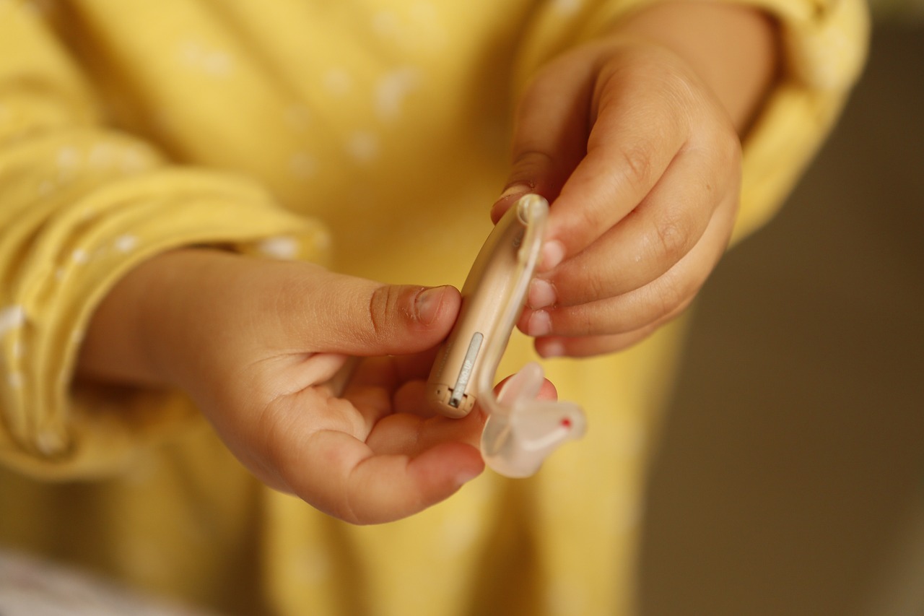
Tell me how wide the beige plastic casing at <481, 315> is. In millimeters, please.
8 mm
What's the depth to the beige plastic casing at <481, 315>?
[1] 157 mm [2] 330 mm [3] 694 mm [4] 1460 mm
1
